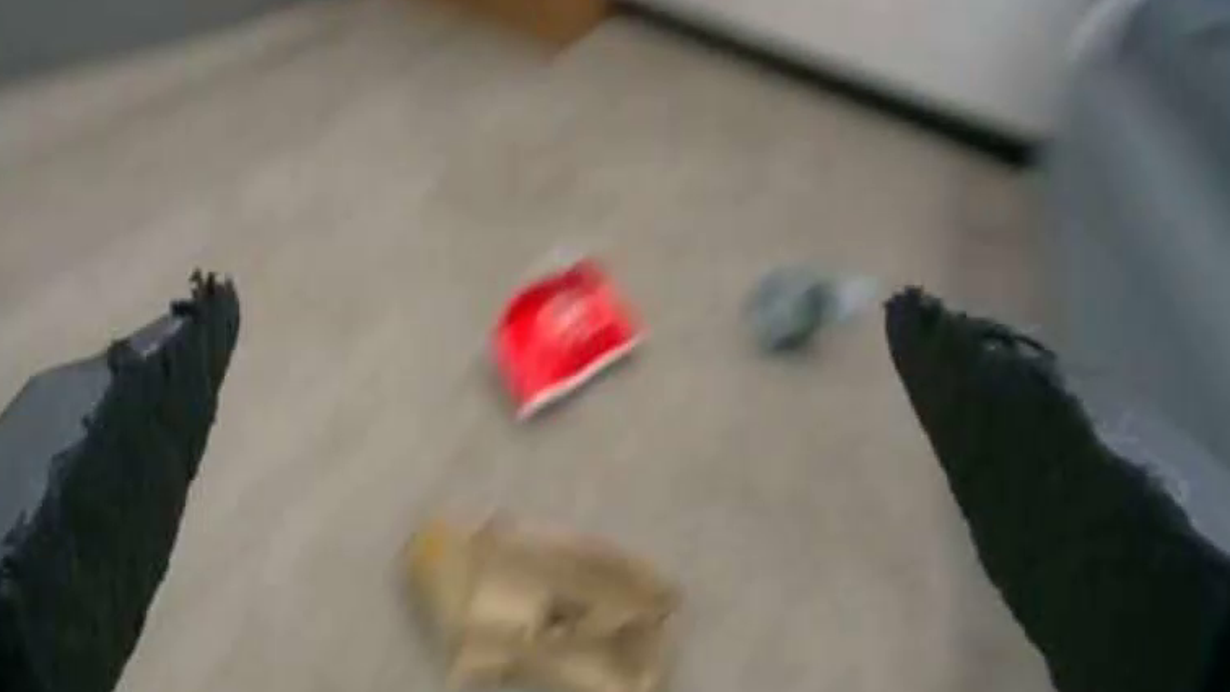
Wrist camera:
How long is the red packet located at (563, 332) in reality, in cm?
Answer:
Somewhere around 15.0 centimeters.
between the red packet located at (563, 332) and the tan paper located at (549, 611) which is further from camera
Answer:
The red packet is more distant.
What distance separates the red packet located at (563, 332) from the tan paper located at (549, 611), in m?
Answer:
Roughly 0.260 meters in a straight line.
